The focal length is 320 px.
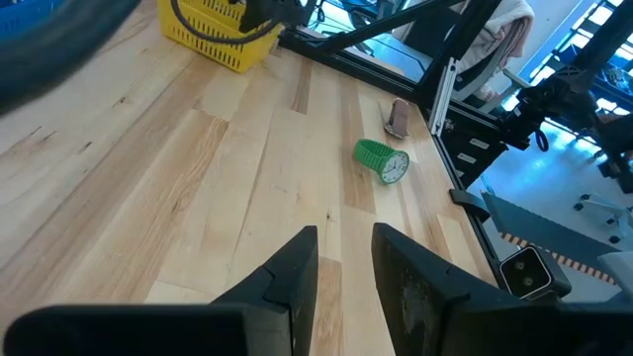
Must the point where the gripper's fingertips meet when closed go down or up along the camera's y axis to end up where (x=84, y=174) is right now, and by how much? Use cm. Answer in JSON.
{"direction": "up", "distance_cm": 2.4}

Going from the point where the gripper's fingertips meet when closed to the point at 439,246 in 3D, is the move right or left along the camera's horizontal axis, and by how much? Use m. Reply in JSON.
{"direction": "right", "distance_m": 0.121}

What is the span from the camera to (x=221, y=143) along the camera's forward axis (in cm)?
32.6

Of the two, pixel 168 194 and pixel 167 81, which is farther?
pixel 167 81

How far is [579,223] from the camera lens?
222.6 cm

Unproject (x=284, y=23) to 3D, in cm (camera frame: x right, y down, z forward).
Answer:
(-4.1, -18.7, 37.8)

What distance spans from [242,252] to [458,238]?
0.255m

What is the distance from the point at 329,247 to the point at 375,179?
138mm

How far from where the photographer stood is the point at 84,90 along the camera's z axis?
0.991 ft

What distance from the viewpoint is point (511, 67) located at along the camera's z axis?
6.429 feet

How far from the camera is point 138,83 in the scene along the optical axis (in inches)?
13.52

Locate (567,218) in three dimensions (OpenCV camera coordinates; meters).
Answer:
(1.743, 0.258, 2.222)

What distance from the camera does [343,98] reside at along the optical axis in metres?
0.532

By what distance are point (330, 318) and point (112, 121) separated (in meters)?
0.256

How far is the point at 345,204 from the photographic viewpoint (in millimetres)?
337

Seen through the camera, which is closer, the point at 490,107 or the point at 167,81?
the point at 167,81

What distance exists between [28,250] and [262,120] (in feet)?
0.835

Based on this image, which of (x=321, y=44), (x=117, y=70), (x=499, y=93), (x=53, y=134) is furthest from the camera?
(x=499, y=93)

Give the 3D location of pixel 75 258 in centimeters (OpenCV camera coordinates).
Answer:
(-14.9, 4.8, 19.5)

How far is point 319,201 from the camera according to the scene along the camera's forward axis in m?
0.323

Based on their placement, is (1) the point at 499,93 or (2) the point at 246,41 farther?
(1) the point at 499,93

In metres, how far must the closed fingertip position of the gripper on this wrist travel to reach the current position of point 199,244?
0.161

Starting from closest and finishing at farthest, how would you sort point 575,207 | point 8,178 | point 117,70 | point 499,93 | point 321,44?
point 8,178, point 117,70, point 321,44, point 499,93, point 575,207

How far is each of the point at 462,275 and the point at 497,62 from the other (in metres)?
2.188

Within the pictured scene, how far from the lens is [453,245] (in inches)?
14.07

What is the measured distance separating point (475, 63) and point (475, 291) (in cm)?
220.1

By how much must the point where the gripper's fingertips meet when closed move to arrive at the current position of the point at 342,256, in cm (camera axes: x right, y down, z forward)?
(1.1, 4.7, 17.2)
